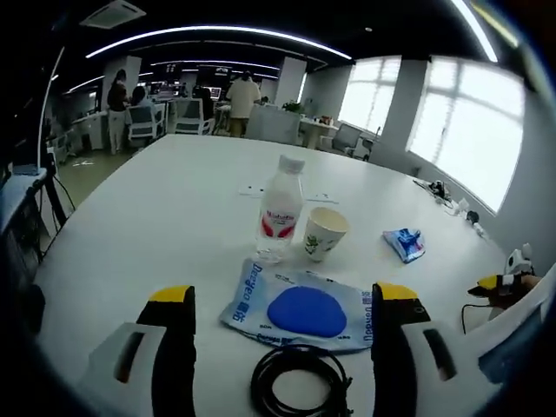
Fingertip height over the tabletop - 0.130 metres
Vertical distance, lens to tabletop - 0.238 metres
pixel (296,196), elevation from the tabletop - 0.128 metres
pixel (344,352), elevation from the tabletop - 0.000 metres
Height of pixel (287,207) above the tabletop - 0.115 metres
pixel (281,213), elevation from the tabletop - 0.106 metres
